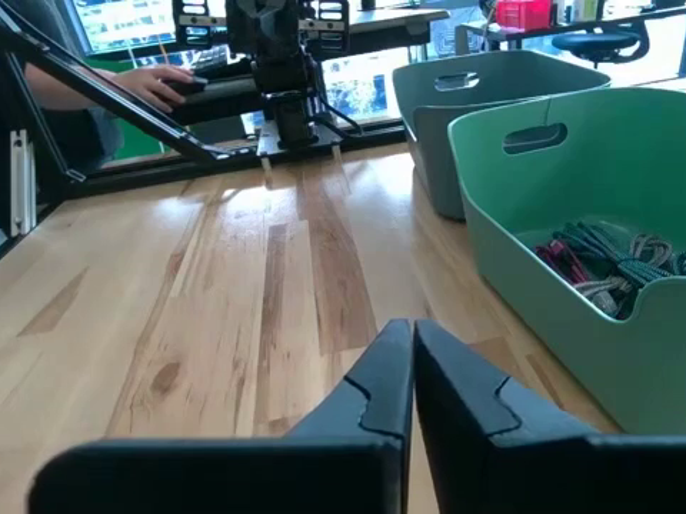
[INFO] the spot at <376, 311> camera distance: 363 mm
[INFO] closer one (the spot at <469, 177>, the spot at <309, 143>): the spot at <469, 177>
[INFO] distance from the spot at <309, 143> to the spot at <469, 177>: 395 mm
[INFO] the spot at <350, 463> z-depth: 35 mm
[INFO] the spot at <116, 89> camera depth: 694 mm
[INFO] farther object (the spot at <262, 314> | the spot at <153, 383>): the spot at <262, 314>
